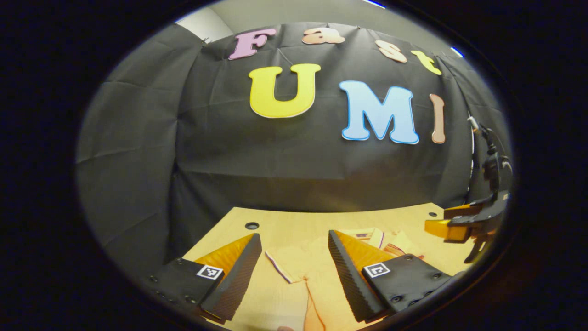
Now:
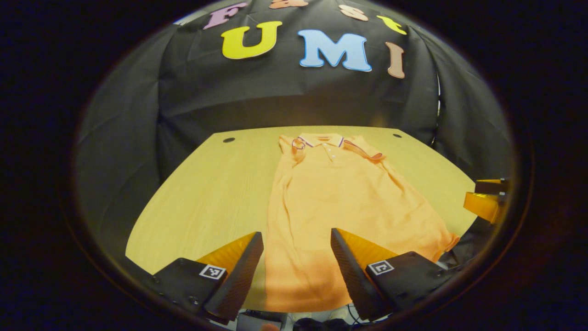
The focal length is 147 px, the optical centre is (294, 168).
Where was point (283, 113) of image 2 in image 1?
[318, 198]
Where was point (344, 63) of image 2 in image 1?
[391, 134]
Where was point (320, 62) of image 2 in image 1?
[366, 134]
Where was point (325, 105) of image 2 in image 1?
[365, 189]
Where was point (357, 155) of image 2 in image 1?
hidden
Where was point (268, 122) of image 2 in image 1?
[300, 205]
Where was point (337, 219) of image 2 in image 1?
out of view
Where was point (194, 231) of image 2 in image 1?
out of view
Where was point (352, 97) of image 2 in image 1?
[395, 177]
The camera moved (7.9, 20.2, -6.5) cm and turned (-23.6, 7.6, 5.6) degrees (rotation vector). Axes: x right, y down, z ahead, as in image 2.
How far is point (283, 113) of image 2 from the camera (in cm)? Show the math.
Same point in image 1: (318, 198)
Lens distortion: too large to triangulate
Depth ≈ 72.7 cm
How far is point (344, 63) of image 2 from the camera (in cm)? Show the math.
Same point in image 1: (391, 134)
Lens distortion: too large to triangulate
Depth ≈ 55.8 cm
